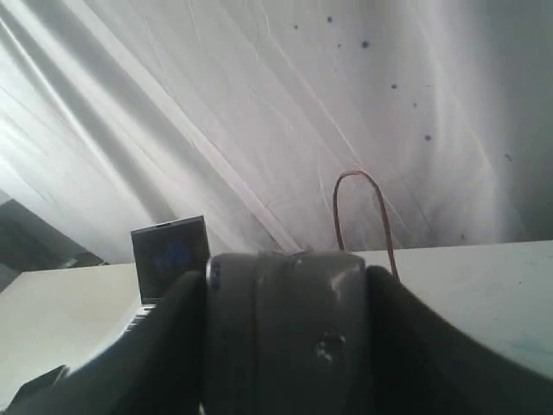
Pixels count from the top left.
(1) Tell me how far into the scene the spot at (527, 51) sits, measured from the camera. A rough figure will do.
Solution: about 54 cm
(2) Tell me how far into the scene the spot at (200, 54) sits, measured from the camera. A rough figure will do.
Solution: about 81 cm
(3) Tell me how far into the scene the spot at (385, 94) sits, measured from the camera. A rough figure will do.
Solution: about 69 cm
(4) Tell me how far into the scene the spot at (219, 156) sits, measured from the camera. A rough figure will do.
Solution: about 99 cm
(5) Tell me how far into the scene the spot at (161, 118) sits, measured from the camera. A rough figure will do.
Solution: about 99 cm
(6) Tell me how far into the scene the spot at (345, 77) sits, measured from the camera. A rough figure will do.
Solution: about 70 cm
